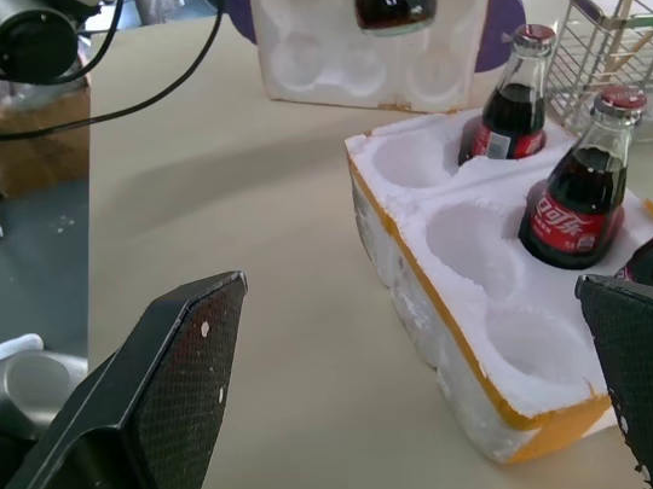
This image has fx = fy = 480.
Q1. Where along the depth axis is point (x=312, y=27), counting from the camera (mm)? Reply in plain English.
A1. Point (x=312, y=27) is at a depth of 533 mm.

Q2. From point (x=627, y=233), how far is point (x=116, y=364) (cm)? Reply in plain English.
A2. A string stretched from point (x=627, y=233) to point (x=116, y=364) would measure 33.5 cm.

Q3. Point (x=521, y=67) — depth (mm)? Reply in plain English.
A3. Relative to the camera, point (x=521, y=67) sits at a depth of 334 mm.

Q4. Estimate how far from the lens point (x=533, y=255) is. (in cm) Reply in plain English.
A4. The camera sees point (x=533, y=255) at a depth of 32.4 cm.

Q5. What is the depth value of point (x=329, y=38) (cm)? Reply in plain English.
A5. In camera coordinates, point (x=329, y=38) has a depth of 53.8 cm.

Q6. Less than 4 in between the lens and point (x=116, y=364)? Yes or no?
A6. Yes

